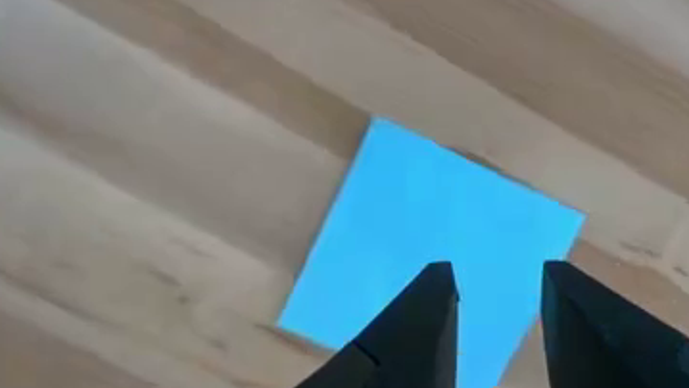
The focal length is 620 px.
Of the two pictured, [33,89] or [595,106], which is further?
[33,89]

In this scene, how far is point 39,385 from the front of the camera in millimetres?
232

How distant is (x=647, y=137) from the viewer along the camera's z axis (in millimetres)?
191

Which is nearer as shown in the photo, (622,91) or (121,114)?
(622,91)

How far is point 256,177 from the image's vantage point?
0.209 meters

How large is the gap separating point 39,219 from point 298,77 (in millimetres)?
97

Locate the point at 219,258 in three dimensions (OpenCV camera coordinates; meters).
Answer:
(-0.040, 0.021, 0.216)

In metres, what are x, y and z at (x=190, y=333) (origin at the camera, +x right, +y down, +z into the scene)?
(-0.051, 0.047, 0.222)

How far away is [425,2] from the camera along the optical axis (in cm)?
19.1

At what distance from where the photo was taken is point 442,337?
76 mm

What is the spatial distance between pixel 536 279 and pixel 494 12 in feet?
0.289

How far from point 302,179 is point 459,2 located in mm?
76

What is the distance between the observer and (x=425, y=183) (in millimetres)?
200

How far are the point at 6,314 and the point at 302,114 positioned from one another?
12.1 cm

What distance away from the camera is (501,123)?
0.196 m

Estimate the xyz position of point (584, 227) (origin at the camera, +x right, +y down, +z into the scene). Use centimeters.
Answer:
(8.1, 1.1, 19.9)

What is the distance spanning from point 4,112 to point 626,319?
0.664 feet

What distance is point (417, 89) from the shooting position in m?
0.197

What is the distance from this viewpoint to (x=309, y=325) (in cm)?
21.4

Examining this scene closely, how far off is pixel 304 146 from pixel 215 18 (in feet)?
0.157
